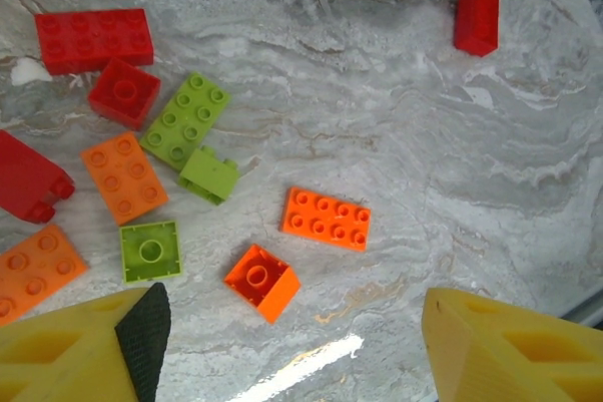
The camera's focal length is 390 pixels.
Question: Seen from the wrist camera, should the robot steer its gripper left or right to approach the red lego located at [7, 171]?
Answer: left

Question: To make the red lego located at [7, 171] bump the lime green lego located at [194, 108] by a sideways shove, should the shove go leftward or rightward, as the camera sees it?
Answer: rightward

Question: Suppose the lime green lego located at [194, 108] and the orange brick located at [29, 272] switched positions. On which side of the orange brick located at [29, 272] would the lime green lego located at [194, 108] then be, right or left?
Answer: left

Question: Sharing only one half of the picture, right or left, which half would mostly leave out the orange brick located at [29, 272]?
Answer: right

